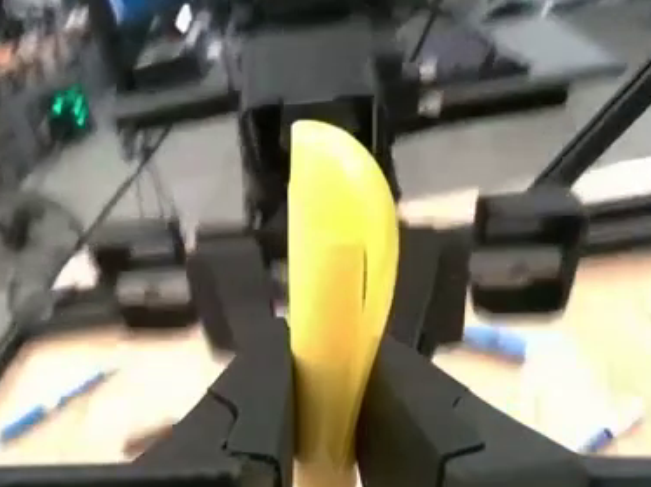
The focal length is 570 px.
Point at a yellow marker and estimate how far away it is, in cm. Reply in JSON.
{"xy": [343, 225], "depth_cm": 7.5}
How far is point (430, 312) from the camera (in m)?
0.202
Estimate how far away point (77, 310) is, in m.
0.625
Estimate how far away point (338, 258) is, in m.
0.076
